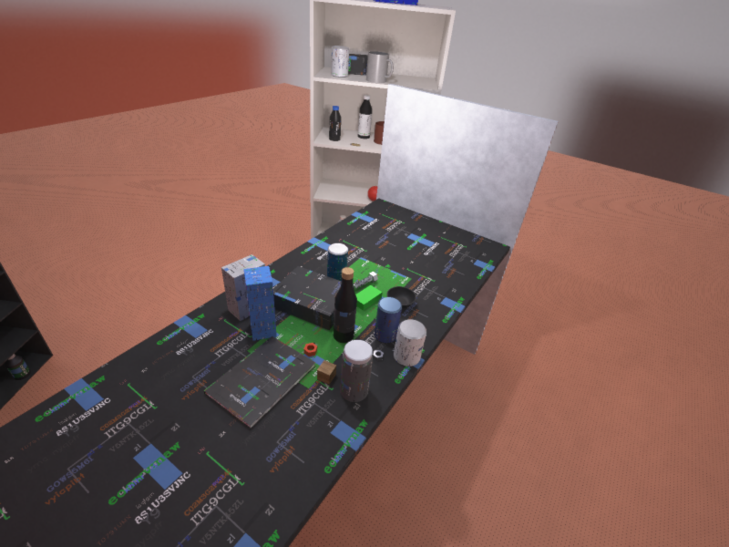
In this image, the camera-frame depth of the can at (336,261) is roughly 4.2 feet.
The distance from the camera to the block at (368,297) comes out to 4.1 feet.
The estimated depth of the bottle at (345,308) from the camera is 3.4 feet.
